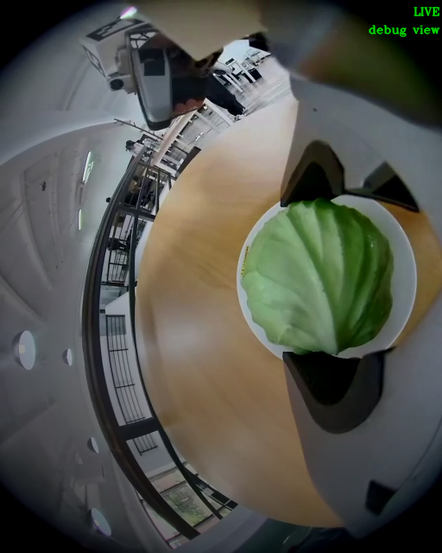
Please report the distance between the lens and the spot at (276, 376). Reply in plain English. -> The distance between the camera and the spot at (276, 376) comes out to 4.0 inches.
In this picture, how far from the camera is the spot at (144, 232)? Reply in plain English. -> Relative to the camera, the spot at (144, 232) sits at a depth of 150.7 inches.
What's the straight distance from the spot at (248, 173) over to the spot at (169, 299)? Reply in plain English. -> The spot at (248, 173) and the spot at (169, 299) are 10.3 inches apart.
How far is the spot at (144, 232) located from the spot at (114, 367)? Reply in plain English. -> The direct distance between the spot at (144, 232) and the spot at (114, 367) works out to 211.4 inches.
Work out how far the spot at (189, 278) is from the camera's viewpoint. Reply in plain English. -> The scene depth at the spot at (189, 278) is 8.4 inches.
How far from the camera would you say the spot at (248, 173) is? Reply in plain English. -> The spot at (248, 173) has a depth from the camera of 5.8 inches.
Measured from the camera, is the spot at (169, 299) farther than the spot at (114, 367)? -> No
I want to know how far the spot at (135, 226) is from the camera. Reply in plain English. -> The spot at (135, 226) has a depth from the camera of 32.3 inches.
